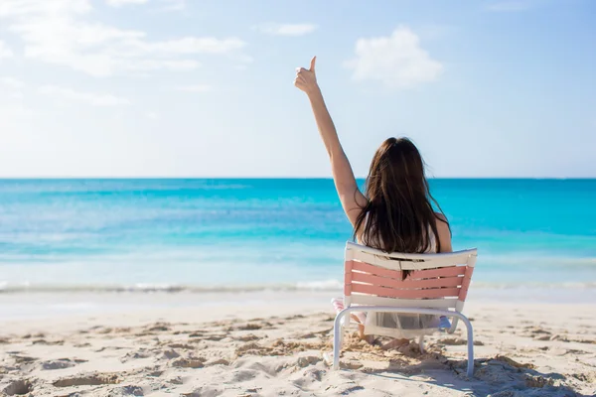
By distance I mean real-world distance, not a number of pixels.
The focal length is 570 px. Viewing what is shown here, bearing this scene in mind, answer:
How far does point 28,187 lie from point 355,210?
7802cm

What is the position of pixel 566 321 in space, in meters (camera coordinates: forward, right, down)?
(6.52, 3.05, 1.39)

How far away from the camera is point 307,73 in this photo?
3436 mm

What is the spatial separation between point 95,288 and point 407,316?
6949 mm

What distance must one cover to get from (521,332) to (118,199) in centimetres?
4140

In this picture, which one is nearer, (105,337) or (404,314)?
(404,314)

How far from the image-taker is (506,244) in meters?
17.7

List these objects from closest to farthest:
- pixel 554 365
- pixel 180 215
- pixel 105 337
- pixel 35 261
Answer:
1. pixel 554 365
2. pixel 105 337
3. pixel 35 261
4. pixel 180 215

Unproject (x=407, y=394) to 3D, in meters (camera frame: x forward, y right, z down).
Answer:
(3.03, 0.58, 1.04)

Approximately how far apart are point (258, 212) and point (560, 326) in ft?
86.3

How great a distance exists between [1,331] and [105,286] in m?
3.61

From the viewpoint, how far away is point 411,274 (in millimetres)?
3330

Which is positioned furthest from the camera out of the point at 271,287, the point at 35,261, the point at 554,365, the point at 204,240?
the point at 204,240

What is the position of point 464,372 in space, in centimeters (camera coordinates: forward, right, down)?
(346, 101, 105)

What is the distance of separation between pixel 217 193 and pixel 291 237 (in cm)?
3698

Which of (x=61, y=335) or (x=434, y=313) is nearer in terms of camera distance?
(x=434, y=313)

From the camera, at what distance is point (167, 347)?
14.8 feet

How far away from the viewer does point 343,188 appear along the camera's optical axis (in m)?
3.32

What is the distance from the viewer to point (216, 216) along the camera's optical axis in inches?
1144

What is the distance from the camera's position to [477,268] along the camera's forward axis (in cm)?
1216

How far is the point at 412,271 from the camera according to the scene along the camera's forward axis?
3.33 m

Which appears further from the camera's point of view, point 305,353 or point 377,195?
point 305,353

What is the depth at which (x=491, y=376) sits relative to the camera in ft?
11.1
